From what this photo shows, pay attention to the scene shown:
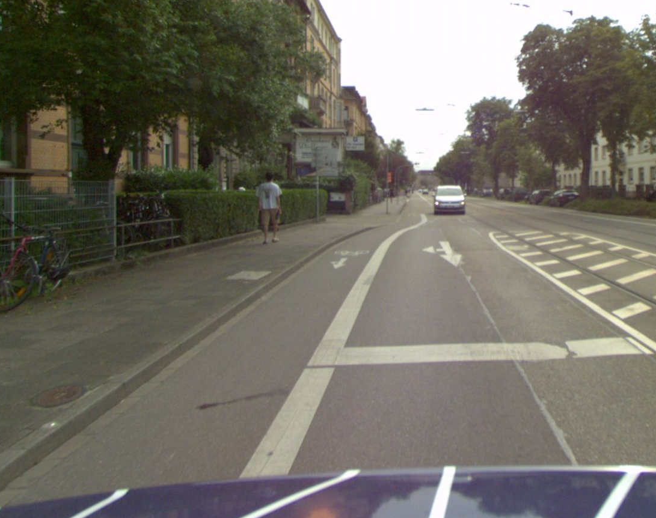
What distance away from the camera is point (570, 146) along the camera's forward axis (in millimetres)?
41971

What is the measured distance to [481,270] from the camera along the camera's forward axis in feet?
34.4

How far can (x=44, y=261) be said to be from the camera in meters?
7.93

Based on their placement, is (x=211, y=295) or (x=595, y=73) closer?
(x=211, y=295)

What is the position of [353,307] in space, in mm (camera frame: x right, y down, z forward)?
(427, 653, 7721)

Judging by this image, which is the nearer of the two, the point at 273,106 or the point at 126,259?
the point at 126,259

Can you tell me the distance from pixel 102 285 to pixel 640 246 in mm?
12656

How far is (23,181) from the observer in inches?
603

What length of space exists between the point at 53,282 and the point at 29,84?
3090mm

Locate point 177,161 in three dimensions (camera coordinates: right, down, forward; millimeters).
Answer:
(-5754, -4028, 23777)

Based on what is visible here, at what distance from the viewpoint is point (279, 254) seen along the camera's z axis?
43.4 ft

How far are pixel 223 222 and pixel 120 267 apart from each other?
3859mm

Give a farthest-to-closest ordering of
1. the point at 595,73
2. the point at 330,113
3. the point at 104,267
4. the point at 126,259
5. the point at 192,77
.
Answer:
the point at 330,113
the point at 595,73
the point at 192,77
the point at 126,259
the point at 104,267

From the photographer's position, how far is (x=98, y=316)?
298 inches

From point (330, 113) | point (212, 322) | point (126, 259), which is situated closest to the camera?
point (212, 322)

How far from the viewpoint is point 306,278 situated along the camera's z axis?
10328 millimetres

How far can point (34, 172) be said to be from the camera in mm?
15693

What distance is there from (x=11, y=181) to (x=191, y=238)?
5.43 meters

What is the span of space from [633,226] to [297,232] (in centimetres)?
1321

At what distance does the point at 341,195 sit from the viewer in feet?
98.4

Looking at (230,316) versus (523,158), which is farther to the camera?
(523,158)

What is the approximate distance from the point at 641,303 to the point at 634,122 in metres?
26.3

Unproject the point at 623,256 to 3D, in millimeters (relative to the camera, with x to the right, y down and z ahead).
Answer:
(6910, 19, 11671)
